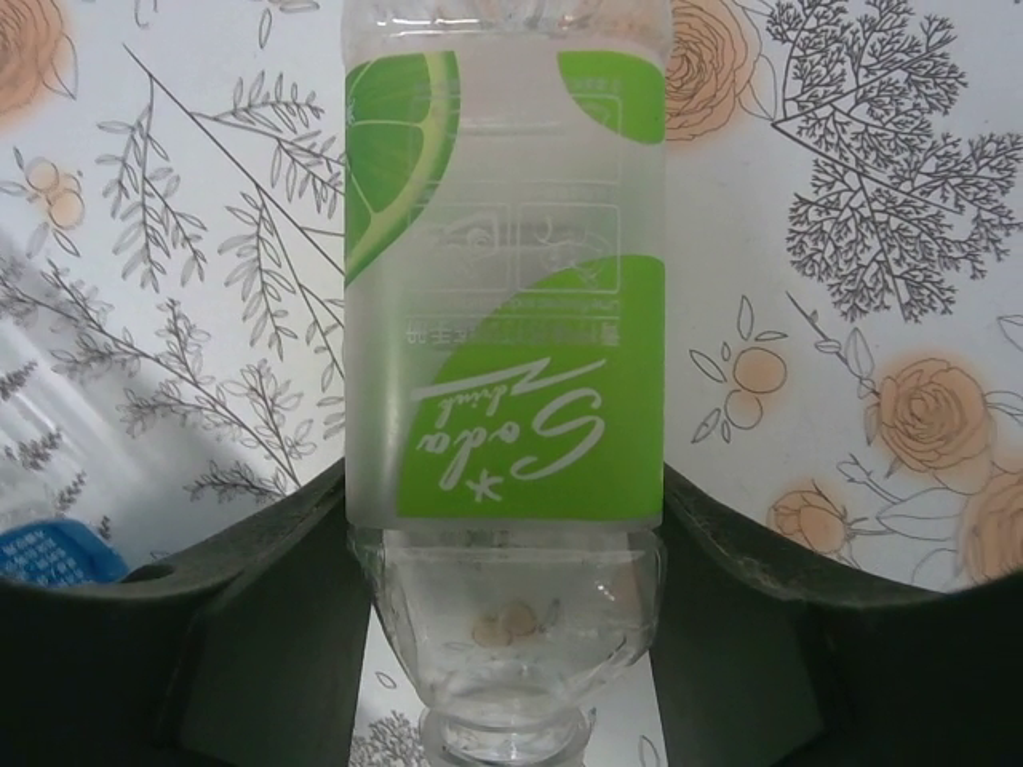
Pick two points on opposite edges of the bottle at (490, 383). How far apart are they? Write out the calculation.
Physical size: about 5.1 cm
Edge pixels: (347, 383), (662, 383)
Size in the image = 662 - 347 = 315 px
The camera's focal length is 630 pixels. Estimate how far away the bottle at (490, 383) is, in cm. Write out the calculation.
Depth = focal length * physical size / size in the image = 630 * 5.1 / 315 = 10.2 cm
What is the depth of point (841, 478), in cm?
15.1
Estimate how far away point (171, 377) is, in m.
0.16
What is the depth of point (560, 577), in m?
0.10
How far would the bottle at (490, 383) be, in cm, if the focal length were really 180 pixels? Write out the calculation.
Depth = focal length * physical size / size in the image = 180 * 5.1 / 315 = 2.9 cm
